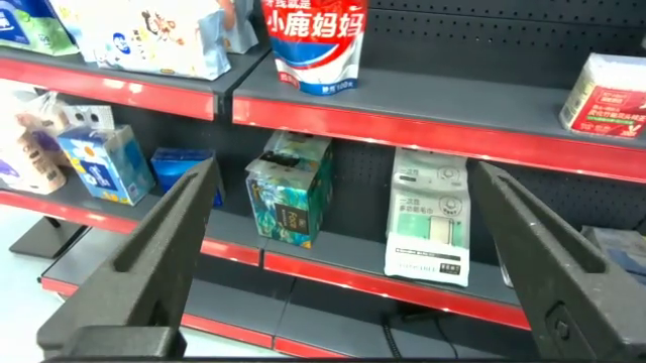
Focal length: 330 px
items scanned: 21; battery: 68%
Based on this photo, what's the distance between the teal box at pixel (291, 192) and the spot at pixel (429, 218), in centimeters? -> Roughly 30.6 cm.
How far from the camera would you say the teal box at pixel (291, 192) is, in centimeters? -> Roughly 64.7 cm.
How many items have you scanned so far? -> 21 items
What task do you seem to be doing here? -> Picking or stocking store shelf items
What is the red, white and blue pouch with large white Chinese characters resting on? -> The upper shelf
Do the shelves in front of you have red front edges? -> Yes, they do.
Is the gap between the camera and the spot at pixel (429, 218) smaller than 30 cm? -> No.
